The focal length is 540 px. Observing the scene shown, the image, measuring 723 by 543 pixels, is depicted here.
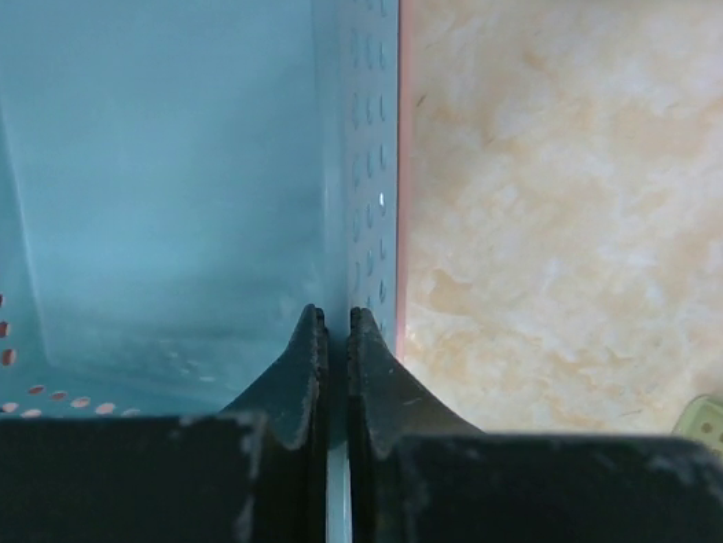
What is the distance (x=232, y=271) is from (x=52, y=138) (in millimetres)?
95

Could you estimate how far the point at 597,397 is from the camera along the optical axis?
1.395ft

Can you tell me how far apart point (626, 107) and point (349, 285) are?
335 mm

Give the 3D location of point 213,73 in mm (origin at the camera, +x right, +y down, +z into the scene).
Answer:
(-53, -71, 186)

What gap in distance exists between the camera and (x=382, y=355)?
0.355 feet

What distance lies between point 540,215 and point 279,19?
10.41 inches

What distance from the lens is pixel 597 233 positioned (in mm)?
397

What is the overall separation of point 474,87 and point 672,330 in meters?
0.246

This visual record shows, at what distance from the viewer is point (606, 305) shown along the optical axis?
0.410 metres

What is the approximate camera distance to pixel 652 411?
0.437 m

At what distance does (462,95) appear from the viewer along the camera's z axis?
0.358 m

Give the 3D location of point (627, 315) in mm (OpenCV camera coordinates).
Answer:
(202, 33, 415)

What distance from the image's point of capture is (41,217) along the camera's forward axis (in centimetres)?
22.6

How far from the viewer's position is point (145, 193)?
0.207 metres

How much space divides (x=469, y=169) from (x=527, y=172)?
4.3 cm

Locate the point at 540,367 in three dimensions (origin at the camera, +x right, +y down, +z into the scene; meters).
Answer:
(0.134, 0.072, 0.410)

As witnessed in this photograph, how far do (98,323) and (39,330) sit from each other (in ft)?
0.112

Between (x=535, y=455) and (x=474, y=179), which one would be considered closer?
(x=535, y=455)

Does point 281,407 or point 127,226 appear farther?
point 127,226

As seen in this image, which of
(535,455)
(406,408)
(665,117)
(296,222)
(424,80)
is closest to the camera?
(535,455)

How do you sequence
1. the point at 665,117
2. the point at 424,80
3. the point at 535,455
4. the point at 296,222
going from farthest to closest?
the point at 665,117 → the point at 424,80 → the point at 296,222 → the point at 535,455

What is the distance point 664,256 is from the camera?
1.348 feet

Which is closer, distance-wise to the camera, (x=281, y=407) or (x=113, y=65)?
(x=281, y=407)
